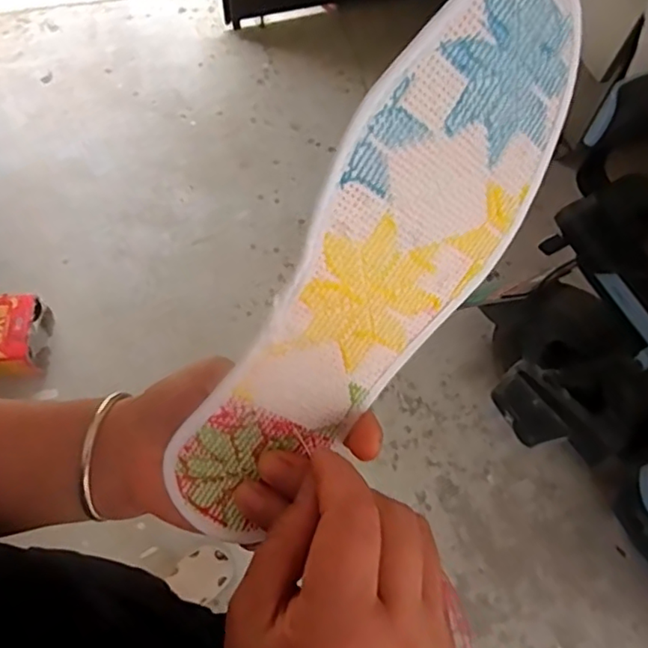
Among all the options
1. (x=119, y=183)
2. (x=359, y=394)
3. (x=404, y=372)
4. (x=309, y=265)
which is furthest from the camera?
(x=119, y=183)

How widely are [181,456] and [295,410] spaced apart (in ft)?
0.174

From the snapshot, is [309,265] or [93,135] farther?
[93,135]

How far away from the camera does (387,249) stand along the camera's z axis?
0.220m

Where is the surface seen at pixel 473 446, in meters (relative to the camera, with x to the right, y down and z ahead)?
(0.373, 0.307, 1.444)

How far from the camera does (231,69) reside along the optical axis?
6.316 feet

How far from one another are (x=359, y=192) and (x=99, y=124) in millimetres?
1850

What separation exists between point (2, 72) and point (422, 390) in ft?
5.330

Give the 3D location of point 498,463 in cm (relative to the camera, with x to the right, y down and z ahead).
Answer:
(43.5, 34.9, 143.6)

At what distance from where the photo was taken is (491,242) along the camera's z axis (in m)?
0.237

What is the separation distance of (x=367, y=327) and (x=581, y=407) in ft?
3.624

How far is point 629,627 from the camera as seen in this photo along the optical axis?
127.1 centimetres

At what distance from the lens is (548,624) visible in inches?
50.22

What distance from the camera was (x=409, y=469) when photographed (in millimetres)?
1406

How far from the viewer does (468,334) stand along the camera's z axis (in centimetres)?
162.3

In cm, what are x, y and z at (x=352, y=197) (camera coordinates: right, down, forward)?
(1.0, -4.4, 20.8)

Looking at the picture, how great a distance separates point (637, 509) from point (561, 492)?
0.236 metres

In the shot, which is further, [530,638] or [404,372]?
[404,372]

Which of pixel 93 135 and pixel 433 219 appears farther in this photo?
pixel 93 135

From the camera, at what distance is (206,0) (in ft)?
6.855

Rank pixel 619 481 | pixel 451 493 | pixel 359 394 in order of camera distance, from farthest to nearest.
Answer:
pixel 451 493
pixel 619 481
pixel 359 394

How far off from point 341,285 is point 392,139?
0.055 m

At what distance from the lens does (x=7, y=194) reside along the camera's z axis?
5.282 feet
